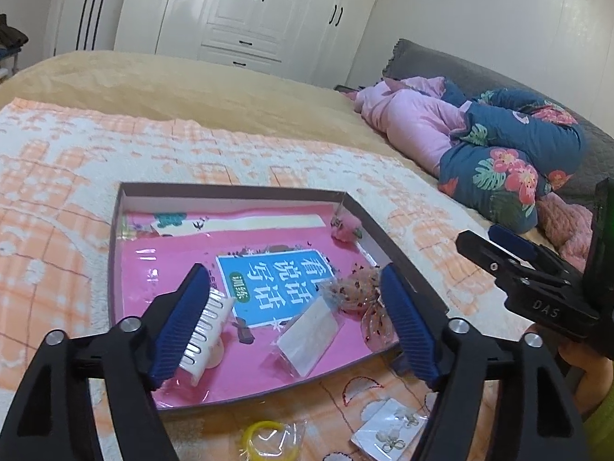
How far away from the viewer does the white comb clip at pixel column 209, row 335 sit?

Relative to the camera, the white comb clip at pixel column 209, row 335 sits at a depth of 16.2 centimetres.

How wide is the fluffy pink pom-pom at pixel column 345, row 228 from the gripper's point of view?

To grasp the fluffy pink pom-pom at pixel column 345, row 228, the gripper must open about 4.6 centimetres.

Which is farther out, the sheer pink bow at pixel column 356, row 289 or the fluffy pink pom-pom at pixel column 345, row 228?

Comparing the sheer pink bow at pixel column 356, row 289 with the fluffy pink pom-pom at pixel column 345, row 228, the object at greater depth is the fluffy pink pom-pom.

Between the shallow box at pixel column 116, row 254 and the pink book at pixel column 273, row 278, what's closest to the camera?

Between the shallow box at pixel column 116, row 254 and the pink book at pixel column 273, row 278, the one closer to the camera is the shallow box.

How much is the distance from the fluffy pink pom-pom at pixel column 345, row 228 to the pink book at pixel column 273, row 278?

A straight line from the fluffy pink pom-pom at pixel column 345, row 228 to the pink book at pixel column 273, row 278 would be 12.3 centimetres long.

